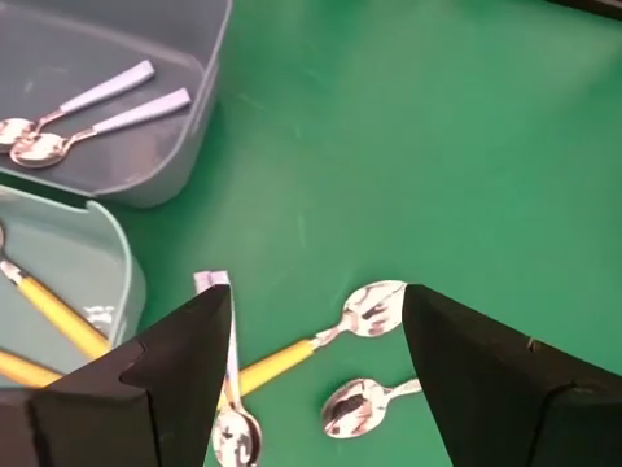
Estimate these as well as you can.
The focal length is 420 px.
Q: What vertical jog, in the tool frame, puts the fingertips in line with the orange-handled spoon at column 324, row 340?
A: down: 14.3 centimetres
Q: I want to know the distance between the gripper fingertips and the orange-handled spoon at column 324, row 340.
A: approximately 24.8 centimetres
